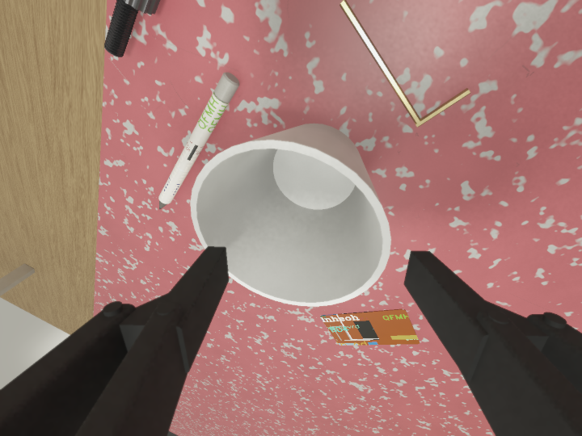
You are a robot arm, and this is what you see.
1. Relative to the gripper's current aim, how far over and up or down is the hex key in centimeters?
3.8 centimeters to the right, 8.3 centimeters up.
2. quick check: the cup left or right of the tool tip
Left.
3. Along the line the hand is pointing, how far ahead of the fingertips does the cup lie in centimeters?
7.0 centimeters.
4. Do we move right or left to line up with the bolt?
Left.
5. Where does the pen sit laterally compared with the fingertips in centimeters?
7.5 centimeters to the left.
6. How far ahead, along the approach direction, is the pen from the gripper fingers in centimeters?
7.9 centimeters.
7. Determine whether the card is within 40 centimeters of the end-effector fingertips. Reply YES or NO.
YES.
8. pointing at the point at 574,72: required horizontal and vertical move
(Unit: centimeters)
11.4 centimeters to the right, 8.1 centimeters up.
